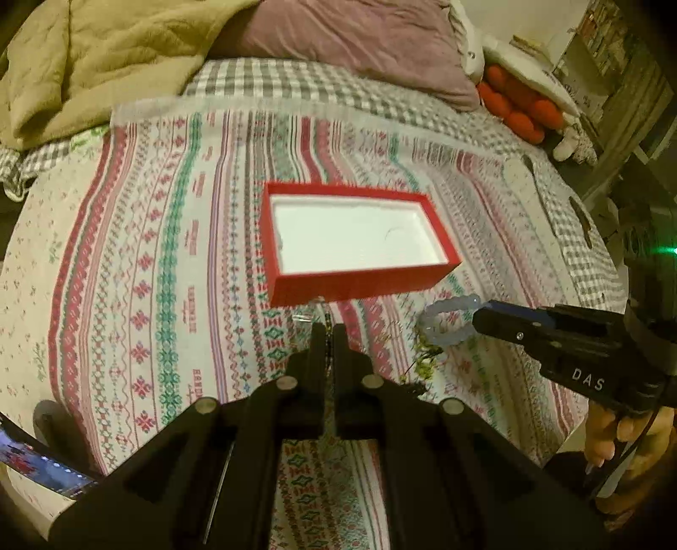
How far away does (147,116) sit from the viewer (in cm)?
25.3

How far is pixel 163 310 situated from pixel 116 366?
6.9 cm

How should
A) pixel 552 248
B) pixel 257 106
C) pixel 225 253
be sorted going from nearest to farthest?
pixel 225 253
pixel 257 106
pixel 552 248

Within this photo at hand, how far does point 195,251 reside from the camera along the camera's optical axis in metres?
0.22

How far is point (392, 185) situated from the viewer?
0.34m

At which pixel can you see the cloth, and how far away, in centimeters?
[148, 262], 19.8 centimeters

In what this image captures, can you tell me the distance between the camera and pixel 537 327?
0.12 meters

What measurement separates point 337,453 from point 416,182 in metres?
0.36

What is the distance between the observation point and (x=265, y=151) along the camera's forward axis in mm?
320

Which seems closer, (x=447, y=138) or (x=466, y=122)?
(x=447, y=138)

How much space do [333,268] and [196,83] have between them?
38.0cm

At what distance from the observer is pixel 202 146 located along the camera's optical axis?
0.30 metres

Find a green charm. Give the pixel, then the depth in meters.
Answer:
[426,359], 0.235 meters

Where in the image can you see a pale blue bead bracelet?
(448, 321)

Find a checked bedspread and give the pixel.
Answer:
[297, 85]

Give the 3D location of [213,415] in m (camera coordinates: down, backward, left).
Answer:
(0.042, -0.060, 0.032)

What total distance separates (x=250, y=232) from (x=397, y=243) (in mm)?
145

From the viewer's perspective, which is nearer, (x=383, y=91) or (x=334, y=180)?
(x=334, y=180)

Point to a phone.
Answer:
[39, 462]

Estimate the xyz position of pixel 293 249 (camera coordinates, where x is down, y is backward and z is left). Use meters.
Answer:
(-0.015, -0.210, 0.029)

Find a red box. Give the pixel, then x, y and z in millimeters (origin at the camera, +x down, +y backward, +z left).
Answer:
(359,246), at (-19, -233, -28)

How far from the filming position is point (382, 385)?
0.07 meters

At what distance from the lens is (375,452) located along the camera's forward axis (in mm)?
175
